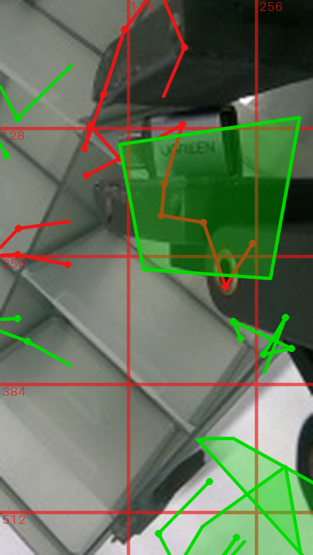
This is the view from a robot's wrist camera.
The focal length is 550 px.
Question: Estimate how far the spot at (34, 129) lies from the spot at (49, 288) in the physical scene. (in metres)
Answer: 0.064

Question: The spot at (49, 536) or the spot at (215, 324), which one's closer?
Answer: spot at (215, 324)

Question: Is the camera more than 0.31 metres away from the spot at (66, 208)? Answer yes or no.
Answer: no

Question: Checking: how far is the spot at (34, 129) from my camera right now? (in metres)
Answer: 0.186

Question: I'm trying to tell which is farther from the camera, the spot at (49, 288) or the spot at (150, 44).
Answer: spot at (49, 288)

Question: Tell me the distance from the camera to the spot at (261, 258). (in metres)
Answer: 0.067

